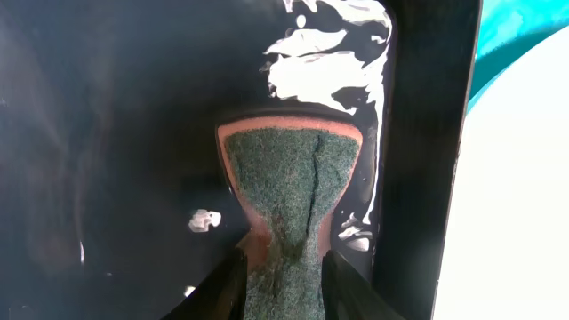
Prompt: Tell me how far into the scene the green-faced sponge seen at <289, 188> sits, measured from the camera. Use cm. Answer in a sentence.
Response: In camera coordinates, the green-faced sponge seen at <289, 188> has a depth of 8.8 centimetres.

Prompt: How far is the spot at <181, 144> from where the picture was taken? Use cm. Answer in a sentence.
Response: Looking through the camera, the spot at <181, 144> is about 12.2 centimetres away.

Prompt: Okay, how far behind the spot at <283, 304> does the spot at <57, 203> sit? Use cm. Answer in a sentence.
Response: Relative to the spot at <283, 304>, the spot at <57, 203> is further back by 2.6 centimetres.

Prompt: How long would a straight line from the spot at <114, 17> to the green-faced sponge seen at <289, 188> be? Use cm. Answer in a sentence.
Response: The actual distance between the spot at <114, 17> and the green-faced sponge seen at <289, 188> is close to 9.7 centimetres.

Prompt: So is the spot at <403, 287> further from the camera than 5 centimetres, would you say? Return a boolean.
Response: true

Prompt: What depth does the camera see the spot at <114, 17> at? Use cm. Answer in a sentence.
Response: From the viewpoint of this photo, the spot at <114, 17> is 11.2 centimetres away.

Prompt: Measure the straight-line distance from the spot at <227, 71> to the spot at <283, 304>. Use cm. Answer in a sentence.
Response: The real-world distance between the spot at <227, 71> and the spot at <283, 304> is approximately 9.1 centimetres.

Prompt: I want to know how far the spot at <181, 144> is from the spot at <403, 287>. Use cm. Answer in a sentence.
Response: The vector from the spot at <181, 144> to the spot at <403, 287> has a length of 11.1 centimetres.

